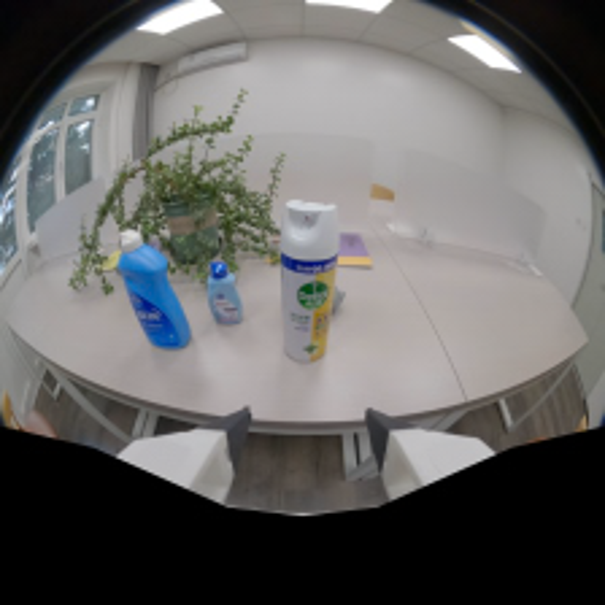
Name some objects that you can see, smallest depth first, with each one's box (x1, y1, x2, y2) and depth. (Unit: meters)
white spray can: [281, 200, 340, 362], 0.224 m
blue detergent bottle: [119, 230, 192, 348], 0.283 m
small blue bottle: [208, 262, 243, 324], 0.362 m
green potted plant: [70, 89, 284, 294], 0.463 m
purple notebook: [338, 232, 373, 267], 0.601 m

